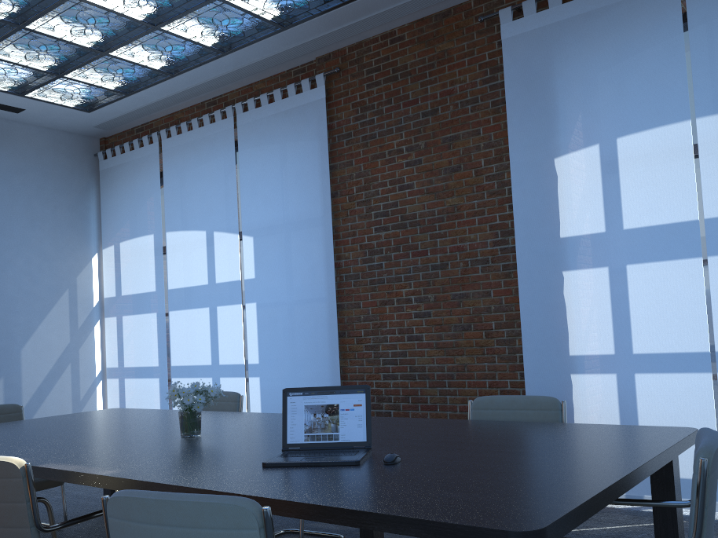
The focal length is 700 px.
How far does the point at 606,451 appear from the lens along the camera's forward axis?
8.55 feet

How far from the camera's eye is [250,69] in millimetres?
6995

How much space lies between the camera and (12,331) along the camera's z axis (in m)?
7.91

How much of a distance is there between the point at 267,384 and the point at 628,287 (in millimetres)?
3650

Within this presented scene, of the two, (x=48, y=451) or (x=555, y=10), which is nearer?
(x=48, y=451)

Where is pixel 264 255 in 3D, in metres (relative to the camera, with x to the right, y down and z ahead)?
(-0.95, -0.13, 7.04)

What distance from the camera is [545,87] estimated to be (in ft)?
17.3

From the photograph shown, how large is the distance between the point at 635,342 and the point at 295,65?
166 inches

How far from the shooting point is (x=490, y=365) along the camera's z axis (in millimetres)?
5536

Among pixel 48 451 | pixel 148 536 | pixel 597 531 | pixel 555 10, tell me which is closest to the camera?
pixel 148 536

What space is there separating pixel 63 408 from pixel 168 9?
4.94 meters

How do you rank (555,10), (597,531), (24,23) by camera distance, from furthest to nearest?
(24,23) → (555,10) → (597,531)

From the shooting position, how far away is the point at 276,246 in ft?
22.8

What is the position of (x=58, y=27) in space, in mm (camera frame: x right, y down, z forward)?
(-2518, -2025, 5944)

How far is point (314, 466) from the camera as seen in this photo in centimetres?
265

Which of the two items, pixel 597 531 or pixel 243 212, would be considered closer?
pixel 597 531

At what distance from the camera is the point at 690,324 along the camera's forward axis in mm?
4572

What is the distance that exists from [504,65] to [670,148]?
4.81 feet

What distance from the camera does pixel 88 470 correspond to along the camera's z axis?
2863 mm

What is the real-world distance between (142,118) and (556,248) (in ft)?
17.7

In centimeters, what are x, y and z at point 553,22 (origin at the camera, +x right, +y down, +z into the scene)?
(146, -184, 526)

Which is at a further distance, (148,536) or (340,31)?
(340,31)

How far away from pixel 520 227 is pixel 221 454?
3.15 metres
